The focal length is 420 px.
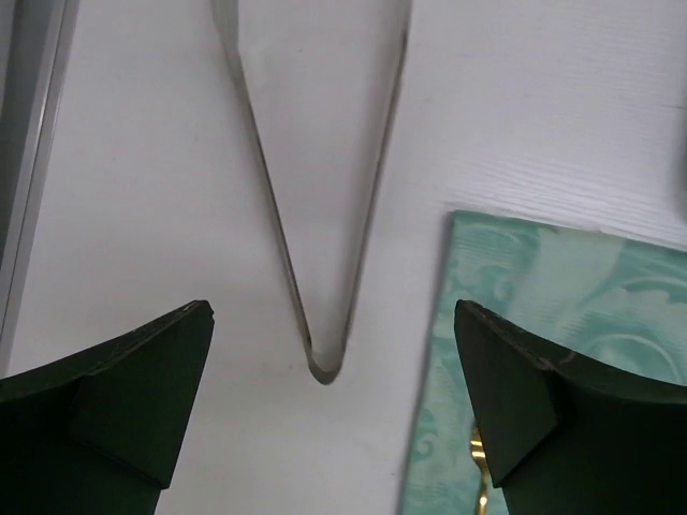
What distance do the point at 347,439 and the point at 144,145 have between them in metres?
0.240

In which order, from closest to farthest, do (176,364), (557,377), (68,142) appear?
1. (557,377)
2. (176,364)
3. (68,142)

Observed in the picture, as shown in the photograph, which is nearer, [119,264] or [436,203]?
[436,203]

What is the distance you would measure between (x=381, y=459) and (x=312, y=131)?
218 mm

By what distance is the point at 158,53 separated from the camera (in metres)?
0.284

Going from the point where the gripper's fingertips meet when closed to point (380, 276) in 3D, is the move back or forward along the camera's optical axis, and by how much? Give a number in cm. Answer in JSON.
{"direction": "forward", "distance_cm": 12.1}

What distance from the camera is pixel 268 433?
27.9cm

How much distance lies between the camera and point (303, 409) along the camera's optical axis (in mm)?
277

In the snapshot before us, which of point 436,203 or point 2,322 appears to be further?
point 2,322

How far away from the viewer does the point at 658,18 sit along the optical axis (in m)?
0.252

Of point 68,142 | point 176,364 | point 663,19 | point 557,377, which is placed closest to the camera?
point 557,377

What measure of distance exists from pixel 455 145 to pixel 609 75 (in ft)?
0.333

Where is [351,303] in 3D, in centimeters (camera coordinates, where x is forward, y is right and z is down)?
(27.3, 0.3, 2.6)

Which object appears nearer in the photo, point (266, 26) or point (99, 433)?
point (99, 433)

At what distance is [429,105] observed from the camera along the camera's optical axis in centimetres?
26.6

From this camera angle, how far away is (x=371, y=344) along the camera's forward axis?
0.272 m

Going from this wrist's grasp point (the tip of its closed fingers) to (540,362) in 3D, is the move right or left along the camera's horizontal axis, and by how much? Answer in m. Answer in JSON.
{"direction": "right", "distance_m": 0.047}

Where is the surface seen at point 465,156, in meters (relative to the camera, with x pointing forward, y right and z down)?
(0.264, 0.075, -0.068)

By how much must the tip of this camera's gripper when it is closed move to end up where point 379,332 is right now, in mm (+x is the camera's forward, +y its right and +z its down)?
(121, 27, 28)

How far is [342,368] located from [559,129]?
0.203 m

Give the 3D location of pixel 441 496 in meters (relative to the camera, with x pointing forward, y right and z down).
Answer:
(0.266, 0.061, 0.148)

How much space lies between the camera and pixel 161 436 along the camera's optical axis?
11.2 centimetres

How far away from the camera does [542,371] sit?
8.4cm

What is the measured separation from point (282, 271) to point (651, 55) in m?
0.264

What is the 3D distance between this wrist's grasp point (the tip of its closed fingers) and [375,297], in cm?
12.4

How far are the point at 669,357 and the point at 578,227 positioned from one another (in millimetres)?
94

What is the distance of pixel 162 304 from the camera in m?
0.285
